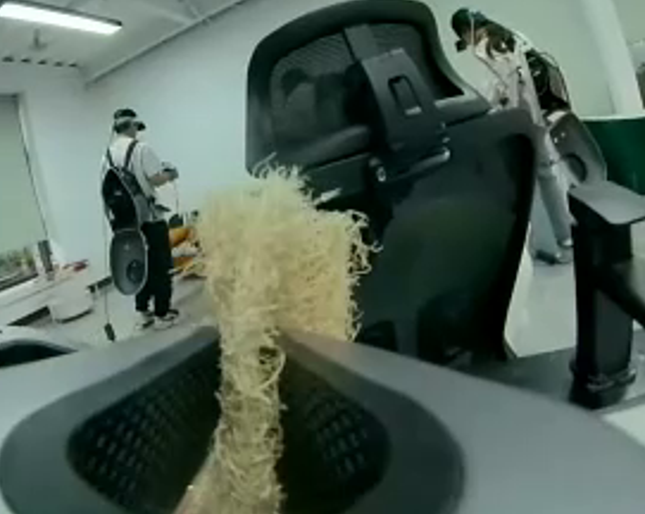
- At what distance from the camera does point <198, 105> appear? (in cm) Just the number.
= 364.3
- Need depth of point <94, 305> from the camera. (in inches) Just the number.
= 137.0
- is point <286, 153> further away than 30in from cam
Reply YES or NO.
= NO.
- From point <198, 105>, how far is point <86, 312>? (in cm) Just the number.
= 261.9
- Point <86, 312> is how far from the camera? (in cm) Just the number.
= 336.2
